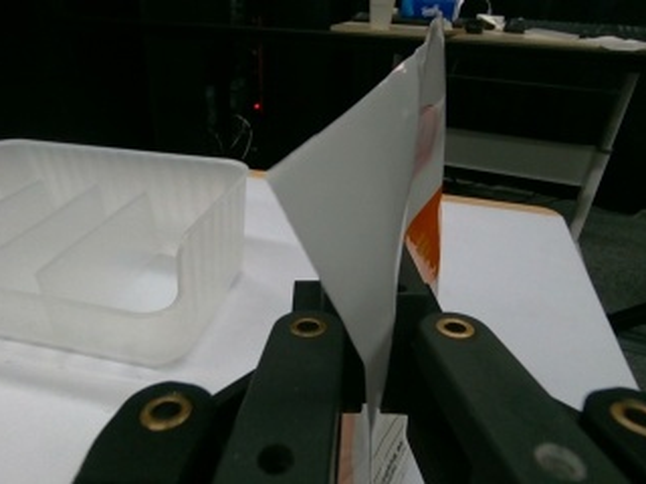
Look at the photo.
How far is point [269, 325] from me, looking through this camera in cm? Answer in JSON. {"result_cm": 31.9}
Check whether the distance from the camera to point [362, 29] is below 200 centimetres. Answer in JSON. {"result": true}
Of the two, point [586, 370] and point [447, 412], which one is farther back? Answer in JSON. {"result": "point [586, 370]"}
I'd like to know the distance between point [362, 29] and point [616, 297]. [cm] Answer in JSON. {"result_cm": 115.6}
